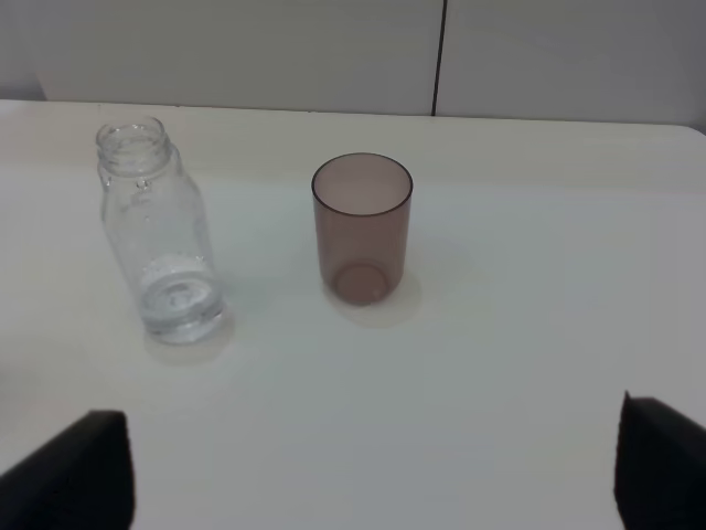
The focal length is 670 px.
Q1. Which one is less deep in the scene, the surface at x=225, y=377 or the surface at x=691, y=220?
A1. The surface at x=225, y=377

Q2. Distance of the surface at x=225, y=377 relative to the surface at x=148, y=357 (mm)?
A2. 60 mm

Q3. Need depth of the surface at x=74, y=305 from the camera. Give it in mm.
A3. 522 mm

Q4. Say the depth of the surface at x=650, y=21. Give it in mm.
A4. 638 mm

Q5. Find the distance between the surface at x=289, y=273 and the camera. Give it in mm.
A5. 551 mm

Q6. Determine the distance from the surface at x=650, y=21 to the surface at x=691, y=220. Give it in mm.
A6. 194 mm

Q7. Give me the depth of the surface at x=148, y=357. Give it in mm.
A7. 491 mm

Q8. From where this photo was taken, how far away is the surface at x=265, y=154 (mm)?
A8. 666 mm

